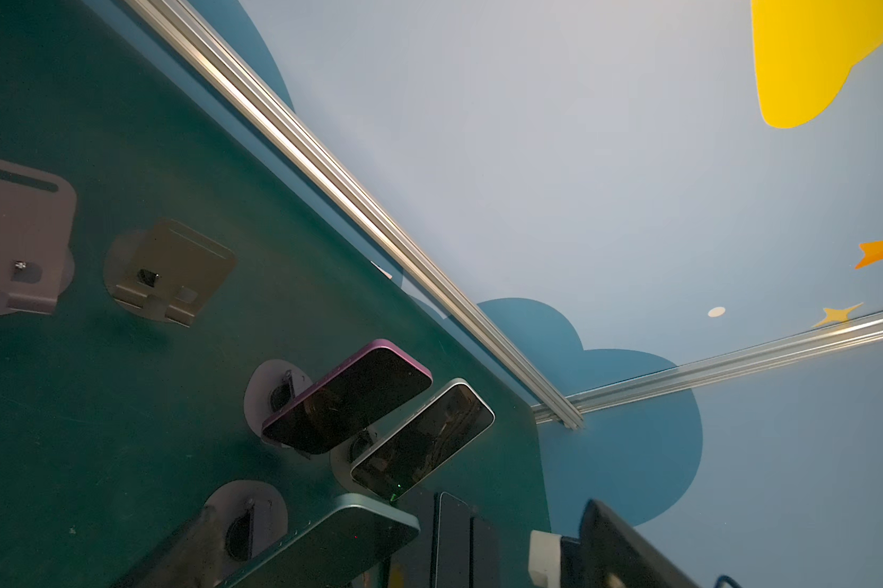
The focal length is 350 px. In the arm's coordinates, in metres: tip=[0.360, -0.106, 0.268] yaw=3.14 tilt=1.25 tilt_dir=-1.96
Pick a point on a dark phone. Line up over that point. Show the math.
Dark phone: at (378, 378)
Going straight down, the gripper lands at: (101, 563)
Offset right in the image ≈ 0.099 m
Offset up in the image ≈ 0.107 m
Image right, in the arm's axes = (cos(yaw), sin(yaw)) = (cos(3.14), sin(3.14)) = (-1.000, 0.002)
Image up, in the arm's axes = (-sin(yaw), cos(yaw)) = (-0.002, -1.000)
Move = offset right × image right + offset up × image up = 0.099 × (-1.000, 0.002) + 0.107 × (-0.002, -1.000) = (-0.099, -0.107) m
New position = tip + move = (0.360, -0.106) + (-0.099, -0.107) = (0.261, -0.213) m
Distance to move = √((-0.099)² + (-0.107)²) = 0.146 m
Lined up to begin with (within 0.02 m)? 0.146 ≥ 0.02, so no
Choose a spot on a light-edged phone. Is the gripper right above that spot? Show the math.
Light-edged phone: at (456, 416)
Going straight down, the gripper lands at: (101, 563)
Offset right in the image ≈ 0.201 m
Offset up in the image ≈ 0.107 m
Image right, in the arm's axes = (cos(yaw), sin(yaw)) = (cos(3.14), sin(3.14)) = (-1.000, 0.002)
Image up, in the arm's axes = (-sin(yaw), cos(yaw)) = (-0.002, -1.000)
Move = offset right × image right + offset up × image up = 0.201 × (-1.000, 0.002) + 0.107 × (-0.002, -1.000) = (-0.201, -0.107) m
New position = tip + move = (0.360, -0.106) + (-0.201, -0.107) = (0.159, -0.213) m
Distance to move = √((-0.201)² + (-0.107)²) = 0.228 m
Lined up (within 0.02 m)? 0.228 ≥ 0.02, so no
